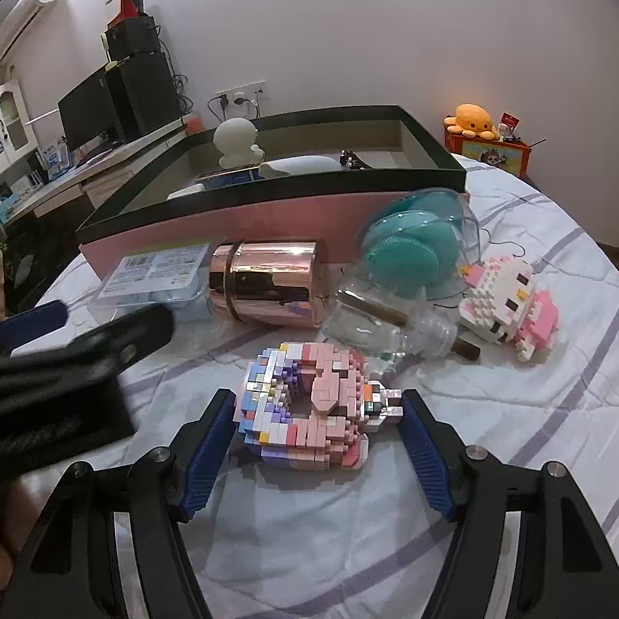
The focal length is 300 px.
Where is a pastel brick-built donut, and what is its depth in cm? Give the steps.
Pixel: (349, 404)
Opposite edges: (237, 401), (402, 411)
Size in pixels = √((402 - 237)² + (411 - 401)²) = 165 px
Real size ≈ 6.1 cm
Depth = focal length × real size / size in pixels = 300 × 6.1 / 165 = 11.1 cm
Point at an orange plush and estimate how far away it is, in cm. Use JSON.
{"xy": [471, 121], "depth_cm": 77.9}
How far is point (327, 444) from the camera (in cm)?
9.3
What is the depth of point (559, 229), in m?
0.178
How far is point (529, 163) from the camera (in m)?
0.967
